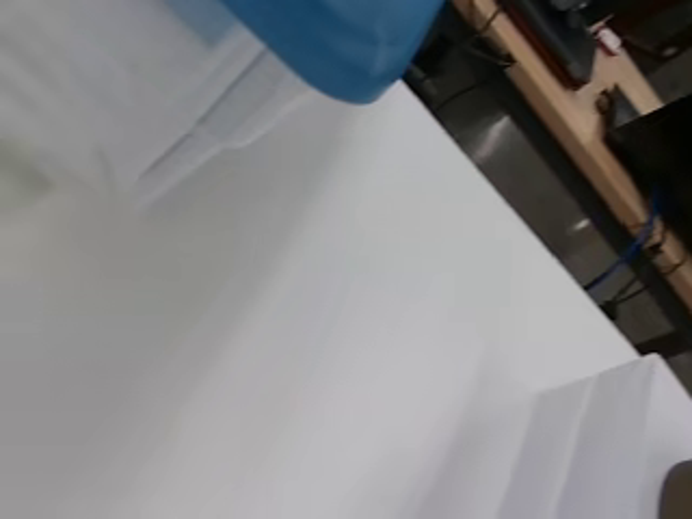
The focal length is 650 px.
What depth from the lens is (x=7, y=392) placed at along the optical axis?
283 millimetres

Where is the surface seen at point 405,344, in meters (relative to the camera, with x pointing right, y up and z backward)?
(0.039, -0.060, -0.458)

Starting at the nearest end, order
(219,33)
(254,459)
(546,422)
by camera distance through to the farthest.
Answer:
(219,33) < (254,459) < (546,422)

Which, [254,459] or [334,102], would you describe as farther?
[334,102]

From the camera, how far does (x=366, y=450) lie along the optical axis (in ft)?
1.301

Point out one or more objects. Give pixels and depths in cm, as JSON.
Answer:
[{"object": "blue lid", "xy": [336, 42], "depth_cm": 18.1}]

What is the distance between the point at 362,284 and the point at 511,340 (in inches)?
6.43

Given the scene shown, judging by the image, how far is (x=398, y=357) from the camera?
1.470ft

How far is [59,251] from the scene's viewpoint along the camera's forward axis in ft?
1.057

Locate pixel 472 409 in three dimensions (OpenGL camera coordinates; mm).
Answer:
(89, -109, -476)

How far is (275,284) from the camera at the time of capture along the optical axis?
40.3cm

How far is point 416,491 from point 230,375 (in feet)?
0.471

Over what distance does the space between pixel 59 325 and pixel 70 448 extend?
0.186 feet

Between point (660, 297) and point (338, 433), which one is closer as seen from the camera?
point (338, 433)

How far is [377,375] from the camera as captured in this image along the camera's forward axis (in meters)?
0.428

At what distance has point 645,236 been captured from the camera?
3.641 ft

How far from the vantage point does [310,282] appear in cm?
42.3

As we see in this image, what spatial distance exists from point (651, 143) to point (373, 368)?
859 millimetres
